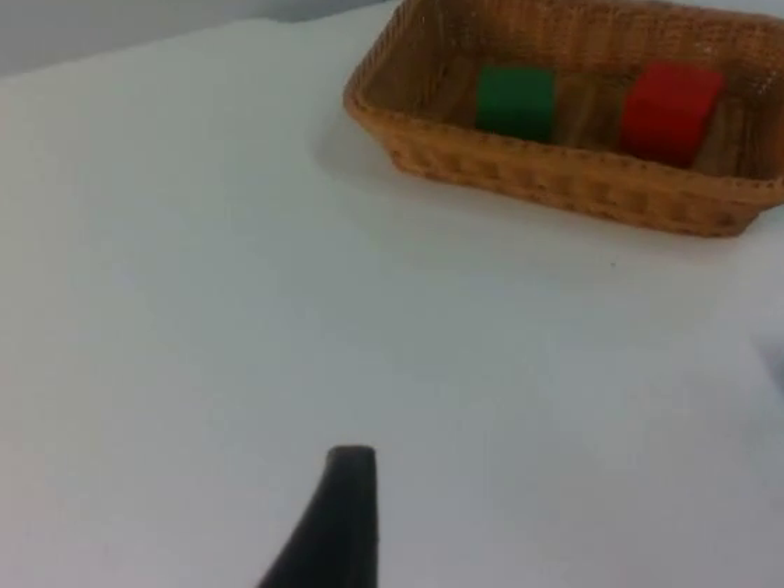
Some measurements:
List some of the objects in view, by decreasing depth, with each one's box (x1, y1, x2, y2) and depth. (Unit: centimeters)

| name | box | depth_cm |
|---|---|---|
| green block | [476, 67, 554, 143] | 56.2 |
| red block | [620, 63, 724, 168] | 55.3 |

